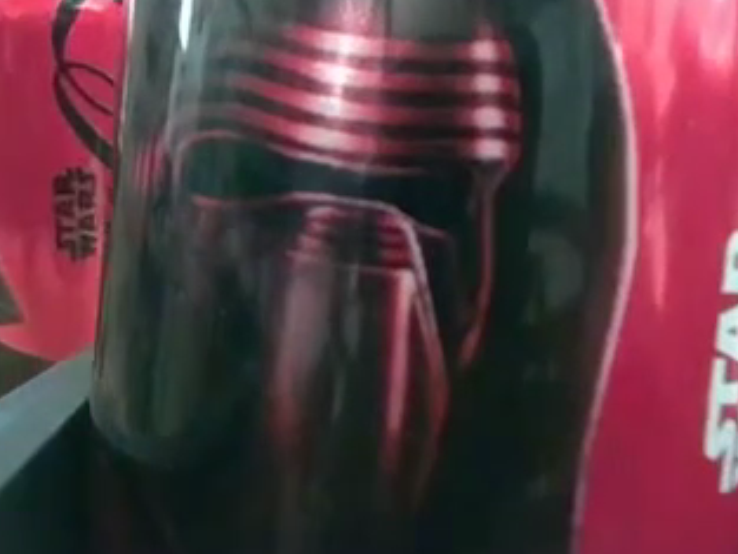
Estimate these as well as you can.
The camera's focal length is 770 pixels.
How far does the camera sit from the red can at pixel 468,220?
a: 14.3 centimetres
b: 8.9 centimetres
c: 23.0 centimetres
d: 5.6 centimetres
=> d
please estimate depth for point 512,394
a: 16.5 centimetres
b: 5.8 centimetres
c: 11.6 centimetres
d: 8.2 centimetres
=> b
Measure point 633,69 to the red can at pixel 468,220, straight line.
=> 1.5 centimetres
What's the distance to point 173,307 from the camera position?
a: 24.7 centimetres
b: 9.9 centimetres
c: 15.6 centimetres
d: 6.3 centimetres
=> d
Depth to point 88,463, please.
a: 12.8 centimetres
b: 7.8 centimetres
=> b
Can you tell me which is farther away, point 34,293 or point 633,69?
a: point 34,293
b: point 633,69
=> a
